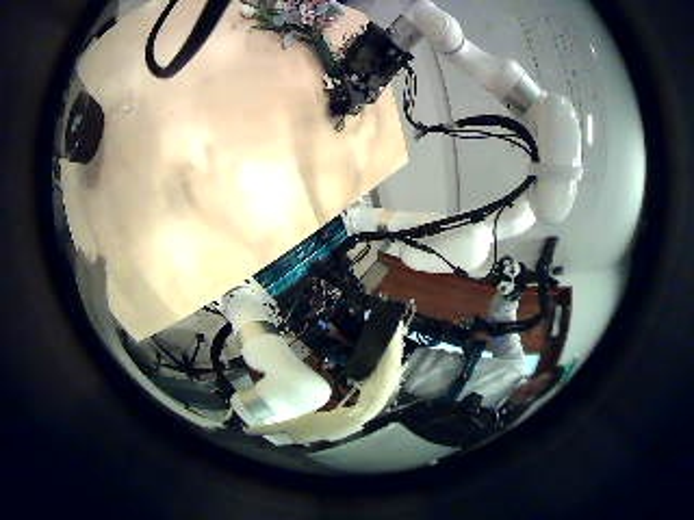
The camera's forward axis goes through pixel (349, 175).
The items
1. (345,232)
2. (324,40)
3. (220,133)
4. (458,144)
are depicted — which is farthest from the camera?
(458,144)

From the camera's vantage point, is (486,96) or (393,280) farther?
(393,280)

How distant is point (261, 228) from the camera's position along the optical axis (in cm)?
32.3

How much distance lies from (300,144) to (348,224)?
30.9 cm

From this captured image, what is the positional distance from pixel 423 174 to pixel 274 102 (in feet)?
3.88

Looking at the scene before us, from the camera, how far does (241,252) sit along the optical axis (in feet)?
0.95

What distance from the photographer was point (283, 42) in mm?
334

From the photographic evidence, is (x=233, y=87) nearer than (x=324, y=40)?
Yes

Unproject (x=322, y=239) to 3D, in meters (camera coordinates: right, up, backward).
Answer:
(-0.086, -0.198, -0.491)

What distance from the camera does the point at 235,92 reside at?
0.904 ft

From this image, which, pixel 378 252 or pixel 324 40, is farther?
pixel 378 252

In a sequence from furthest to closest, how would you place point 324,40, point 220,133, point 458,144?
point 458,144, point 324,40, point 220,133

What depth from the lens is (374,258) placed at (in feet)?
5.81

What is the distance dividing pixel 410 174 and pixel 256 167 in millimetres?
1213

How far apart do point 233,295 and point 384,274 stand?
5.834ft

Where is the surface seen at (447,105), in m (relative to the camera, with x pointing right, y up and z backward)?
(0.634, 0.458, -0.906)

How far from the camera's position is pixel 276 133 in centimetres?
34.8

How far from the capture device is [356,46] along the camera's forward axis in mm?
321

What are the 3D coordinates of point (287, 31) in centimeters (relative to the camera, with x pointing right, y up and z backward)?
(-15.9, 37.0, -31.3)

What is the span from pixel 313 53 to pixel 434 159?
105.5 cm

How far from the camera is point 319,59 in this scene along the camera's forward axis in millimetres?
421

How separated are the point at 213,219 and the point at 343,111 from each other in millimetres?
403

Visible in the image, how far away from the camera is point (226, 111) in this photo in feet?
0.88
